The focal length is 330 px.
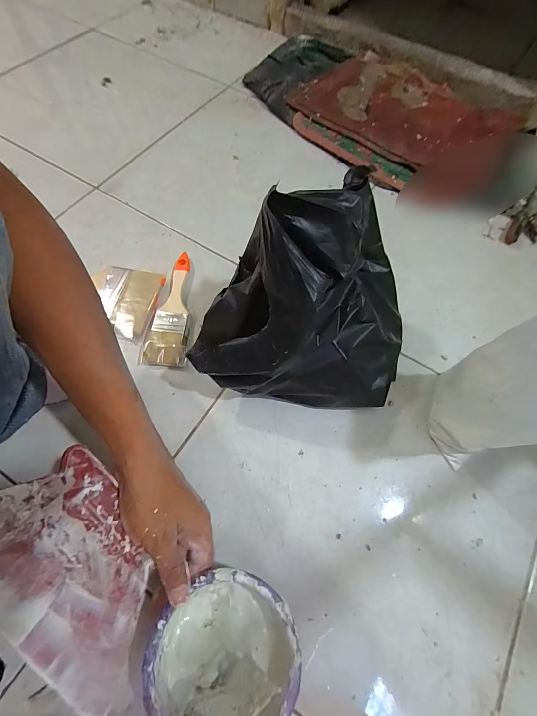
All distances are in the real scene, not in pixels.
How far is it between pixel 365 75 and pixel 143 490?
2.861ft

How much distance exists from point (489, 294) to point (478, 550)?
0.36 meters

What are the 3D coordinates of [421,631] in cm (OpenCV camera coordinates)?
(15.6, 27.8, 33.8)

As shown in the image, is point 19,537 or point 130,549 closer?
point 19,537

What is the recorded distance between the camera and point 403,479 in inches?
15.63

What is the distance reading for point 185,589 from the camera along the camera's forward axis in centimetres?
28.6

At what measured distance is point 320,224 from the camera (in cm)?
30.9

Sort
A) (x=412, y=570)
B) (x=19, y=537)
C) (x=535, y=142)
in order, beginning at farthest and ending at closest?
(x=535, y=142) > (x=412, y=570) > (x=19, y=537)

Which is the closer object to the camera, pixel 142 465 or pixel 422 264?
pixel 142 465

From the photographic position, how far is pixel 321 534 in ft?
1.21

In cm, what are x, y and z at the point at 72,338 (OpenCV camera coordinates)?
(-15.9, -1.6, 26.9)

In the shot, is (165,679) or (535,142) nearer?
(165,679)

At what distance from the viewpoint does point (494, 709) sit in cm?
31.4

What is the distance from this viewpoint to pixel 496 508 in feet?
1.28

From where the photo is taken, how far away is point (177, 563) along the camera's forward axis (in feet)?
0.95

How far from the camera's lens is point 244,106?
0.69 metres

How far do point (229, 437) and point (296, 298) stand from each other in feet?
0.65

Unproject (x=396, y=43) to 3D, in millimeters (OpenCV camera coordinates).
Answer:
(282, -695, 734)

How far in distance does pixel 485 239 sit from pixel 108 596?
2.294 feet

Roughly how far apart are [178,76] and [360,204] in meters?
0.67

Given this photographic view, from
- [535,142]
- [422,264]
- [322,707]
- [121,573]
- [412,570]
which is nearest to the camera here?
[121,573]

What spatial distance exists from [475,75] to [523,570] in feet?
2.99

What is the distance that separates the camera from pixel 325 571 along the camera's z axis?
1.163 feet
